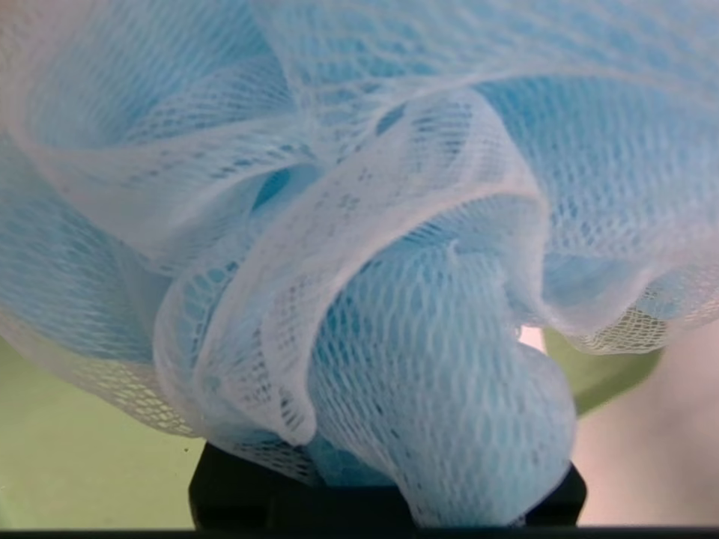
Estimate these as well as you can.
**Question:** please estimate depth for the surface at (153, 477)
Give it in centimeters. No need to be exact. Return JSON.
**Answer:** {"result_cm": 23}

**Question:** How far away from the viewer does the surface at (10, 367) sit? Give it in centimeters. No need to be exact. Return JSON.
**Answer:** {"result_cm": 20}

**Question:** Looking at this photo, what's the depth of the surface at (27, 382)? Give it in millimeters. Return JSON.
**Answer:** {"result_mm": 203}

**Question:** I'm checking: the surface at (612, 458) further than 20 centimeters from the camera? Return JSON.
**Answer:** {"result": true}

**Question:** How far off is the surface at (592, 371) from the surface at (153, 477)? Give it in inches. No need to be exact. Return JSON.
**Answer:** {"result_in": 11}

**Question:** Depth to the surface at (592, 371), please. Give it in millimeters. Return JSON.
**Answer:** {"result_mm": 328}

